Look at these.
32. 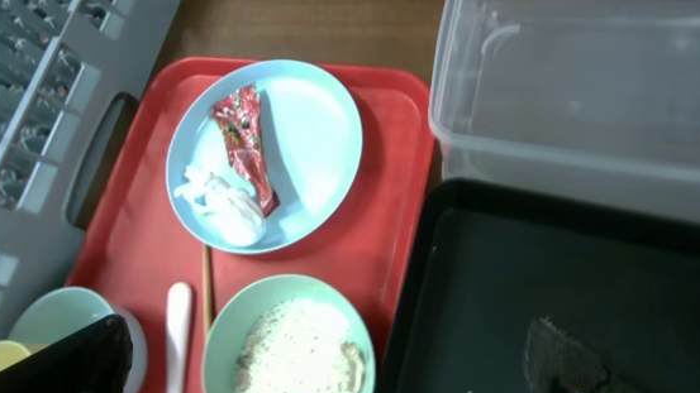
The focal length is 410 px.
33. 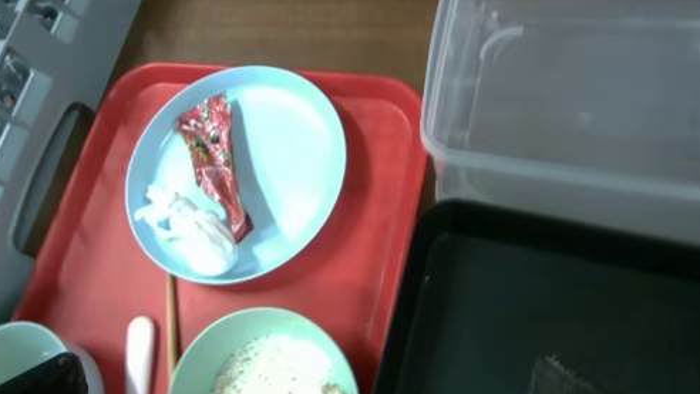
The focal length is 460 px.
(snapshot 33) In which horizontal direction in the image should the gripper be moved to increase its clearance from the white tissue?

right

